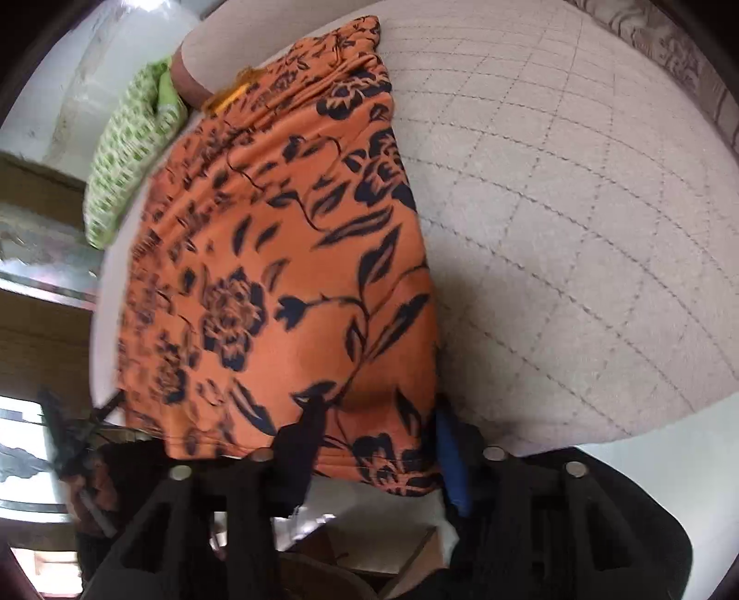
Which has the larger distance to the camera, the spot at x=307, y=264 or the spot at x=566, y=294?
spot at x=307, y=264

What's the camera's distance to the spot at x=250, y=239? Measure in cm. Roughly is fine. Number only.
15

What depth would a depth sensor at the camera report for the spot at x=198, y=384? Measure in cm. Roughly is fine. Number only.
16

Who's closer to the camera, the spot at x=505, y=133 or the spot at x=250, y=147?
spot at x=505, y=133

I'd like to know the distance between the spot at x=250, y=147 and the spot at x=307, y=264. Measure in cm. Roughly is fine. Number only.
13

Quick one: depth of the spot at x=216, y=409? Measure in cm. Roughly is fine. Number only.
15

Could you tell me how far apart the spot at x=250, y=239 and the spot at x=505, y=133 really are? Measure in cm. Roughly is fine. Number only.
15

